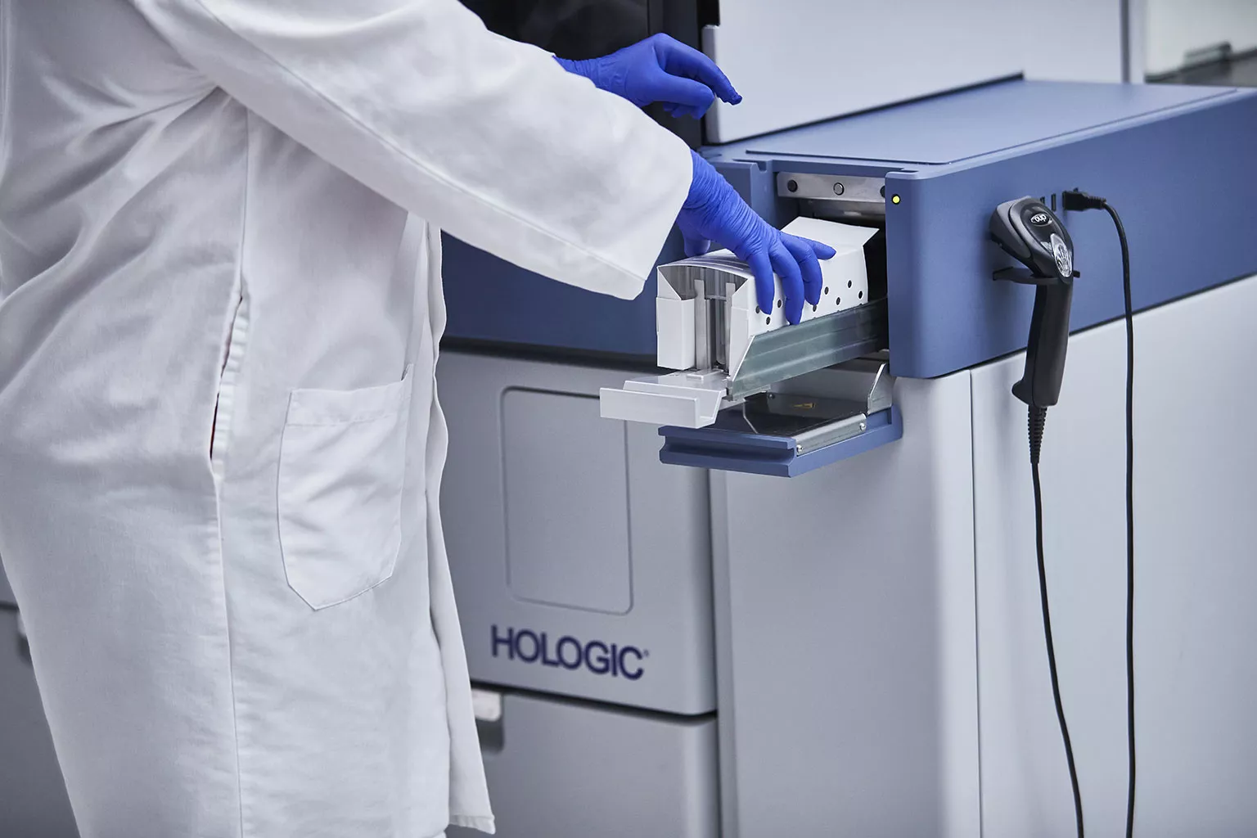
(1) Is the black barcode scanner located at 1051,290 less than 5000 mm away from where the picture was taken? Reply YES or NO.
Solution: YES
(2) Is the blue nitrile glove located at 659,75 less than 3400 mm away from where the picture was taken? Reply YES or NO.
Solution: YES
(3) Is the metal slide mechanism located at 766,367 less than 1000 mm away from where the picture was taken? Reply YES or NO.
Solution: NO
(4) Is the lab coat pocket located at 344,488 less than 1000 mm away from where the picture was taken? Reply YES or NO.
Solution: NO
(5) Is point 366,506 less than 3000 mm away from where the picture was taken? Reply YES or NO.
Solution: YES
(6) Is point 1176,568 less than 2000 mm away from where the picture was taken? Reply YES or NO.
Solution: NO
